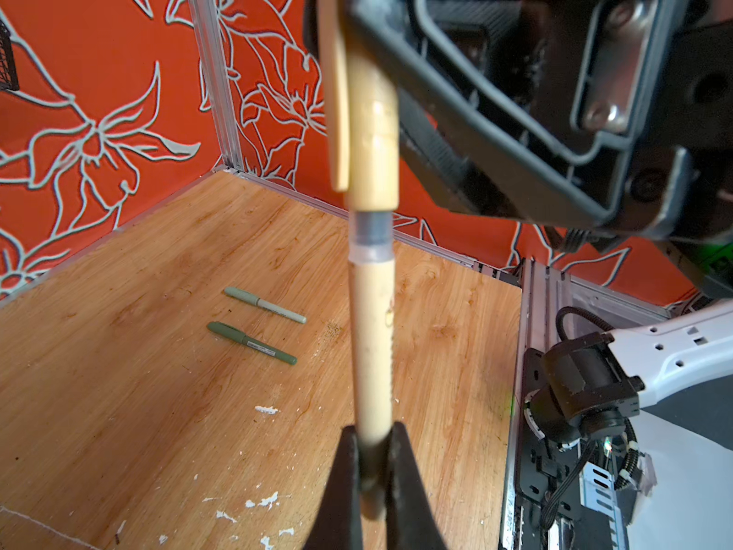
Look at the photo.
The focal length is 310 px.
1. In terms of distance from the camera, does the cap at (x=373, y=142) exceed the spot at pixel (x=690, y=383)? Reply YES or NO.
NO
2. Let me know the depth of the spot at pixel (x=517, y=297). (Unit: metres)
0.572 metres
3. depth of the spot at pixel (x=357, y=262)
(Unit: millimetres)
77 millimetres
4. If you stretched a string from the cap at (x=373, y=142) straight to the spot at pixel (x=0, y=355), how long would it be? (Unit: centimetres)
58.9 centimetres
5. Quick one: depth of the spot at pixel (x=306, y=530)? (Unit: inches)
12.7 inches
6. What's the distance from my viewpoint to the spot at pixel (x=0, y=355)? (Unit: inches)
15.7 inches
